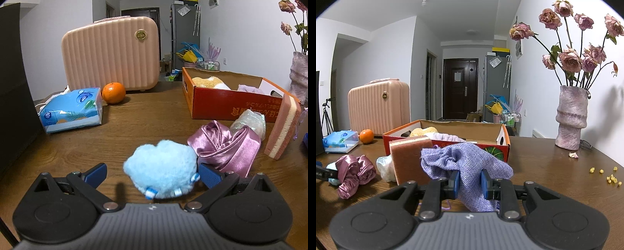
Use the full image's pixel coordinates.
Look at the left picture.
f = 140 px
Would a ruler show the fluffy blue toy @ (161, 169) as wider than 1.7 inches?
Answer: yes
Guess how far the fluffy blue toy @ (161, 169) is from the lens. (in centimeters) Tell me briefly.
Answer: The fluffy blue toy @ (161, 169) sits 14.3 centimeters from the camera.
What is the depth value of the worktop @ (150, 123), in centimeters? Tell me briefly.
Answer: The camera is separated from the worktop @ (150, 123) by 28.9 centimeters.
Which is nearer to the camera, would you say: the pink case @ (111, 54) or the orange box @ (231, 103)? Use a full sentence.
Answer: Checking the pink case @ (111, 54) against the orange box @ (231, 103), the one with less depth is the orange box.
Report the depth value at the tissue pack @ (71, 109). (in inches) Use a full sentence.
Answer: The tissue pack @ (71, 109) has a depth from the camera of 10.0 inches.
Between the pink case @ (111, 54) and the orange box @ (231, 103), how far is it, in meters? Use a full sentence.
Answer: In the real scene, the orange box @ (231, 103) and the pink case @ (111, 54) are separated by 0.336 meters, point to point.
